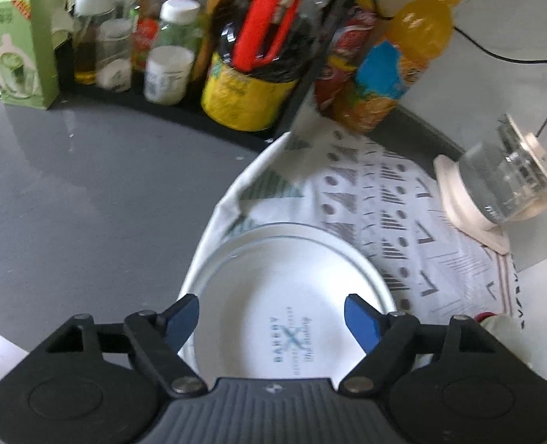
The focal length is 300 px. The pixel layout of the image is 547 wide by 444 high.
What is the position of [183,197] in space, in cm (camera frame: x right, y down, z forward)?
(-9.2, -2.5, 29.3)

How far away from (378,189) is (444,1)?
0.951 ft

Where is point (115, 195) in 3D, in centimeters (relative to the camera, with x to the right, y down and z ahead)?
(-15.9, -2.8, 26.6)

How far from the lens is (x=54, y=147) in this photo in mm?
260

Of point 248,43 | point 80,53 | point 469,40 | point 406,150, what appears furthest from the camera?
point 406,150

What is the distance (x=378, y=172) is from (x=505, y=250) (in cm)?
34.0

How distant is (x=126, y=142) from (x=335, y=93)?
1.009ft

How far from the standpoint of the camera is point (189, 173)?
0.31 metres

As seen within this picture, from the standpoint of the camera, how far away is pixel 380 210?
0.38 metres

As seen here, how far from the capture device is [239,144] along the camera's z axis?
1.129ft

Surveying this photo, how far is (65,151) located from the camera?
26.3 cm

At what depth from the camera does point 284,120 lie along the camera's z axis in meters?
0.30

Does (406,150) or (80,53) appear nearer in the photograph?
(80,53)

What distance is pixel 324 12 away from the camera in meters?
0.24

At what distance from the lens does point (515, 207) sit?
1.207 feet

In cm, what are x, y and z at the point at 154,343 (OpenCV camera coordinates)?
(-3.4, 3.5, 7.5)

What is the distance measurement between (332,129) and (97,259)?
13.93 inches

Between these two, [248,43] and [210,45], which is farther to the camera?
[210,45]

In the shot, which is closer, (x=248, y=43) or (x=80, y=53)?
(x=248, y=43)

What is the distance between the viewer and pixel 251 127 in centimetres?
32.3

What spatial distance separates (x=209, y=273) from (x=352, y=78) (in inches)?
13.46

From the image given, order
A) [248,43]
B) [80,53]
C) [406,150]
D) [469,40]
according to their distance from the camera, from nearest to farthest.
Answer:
[248,43], [80,53], [469,40], [406,150]

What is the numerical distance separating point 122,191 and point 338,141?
300 millimetres
